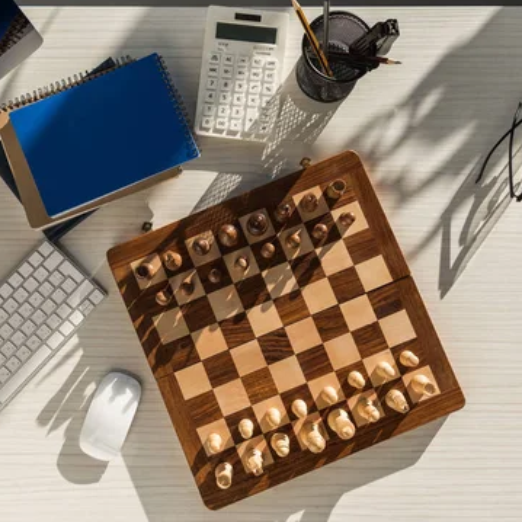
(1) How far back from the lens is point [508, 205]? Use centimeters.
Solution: Its depth is about 114.2 cm.
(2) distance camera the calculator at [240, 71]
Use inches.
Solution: Maybe 43.9 in.
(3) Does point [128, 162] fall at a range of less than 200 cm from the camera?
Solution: Yep
